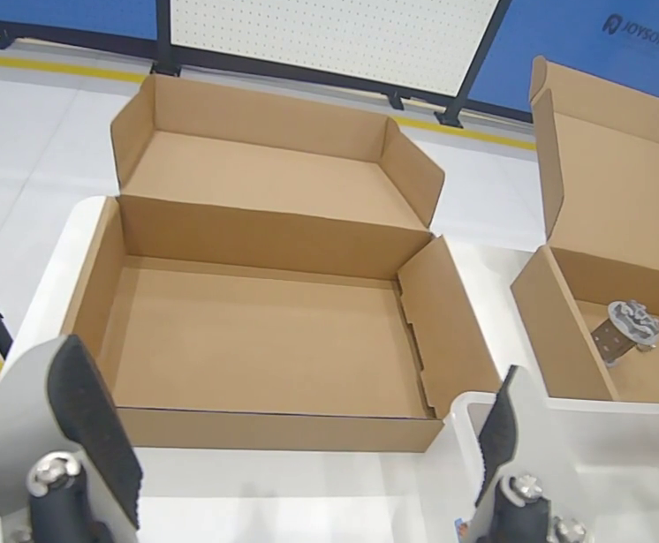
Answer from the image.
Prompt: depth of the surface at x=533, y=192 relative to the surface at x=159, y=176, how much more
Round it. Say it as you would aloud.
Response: One hundred sixty-five centimetres.

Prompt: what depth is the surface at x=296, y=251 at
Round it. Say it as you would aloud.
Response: Forty-four centimetres.

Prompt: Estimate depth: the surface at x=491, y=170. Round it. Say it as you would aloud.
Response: Two hundred thirteen centimetres.

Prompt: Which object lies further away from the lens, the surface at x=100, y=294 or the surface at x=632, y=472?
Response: The surface at x=632, y=472.

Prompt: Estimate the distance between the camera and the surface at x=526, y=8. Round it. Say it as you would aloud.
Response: Two hundred one centimetres.

